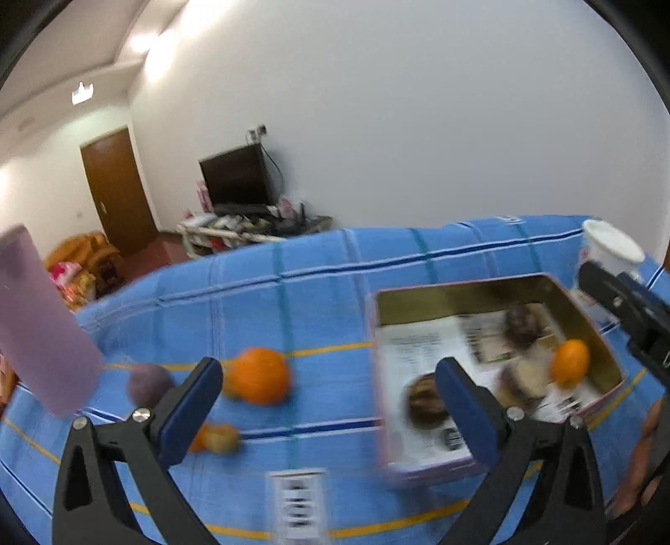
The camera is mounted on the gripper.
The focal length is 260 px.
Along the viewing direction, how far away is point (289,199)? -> Looks like 1.68 metres.
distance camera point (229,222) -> I'd say 1.77 metres.
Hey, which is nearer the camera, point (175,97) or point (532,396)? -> It's point (532,396).
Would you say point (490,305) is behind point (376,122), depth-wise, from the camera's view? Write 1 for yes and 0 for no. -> 0
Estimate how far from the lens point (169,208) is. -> That's 3.00 metres.
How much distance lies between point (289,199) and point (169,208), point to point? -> I get 2.42 metres.
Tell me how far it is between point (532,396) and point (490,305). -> It comes to 0.13 metres.
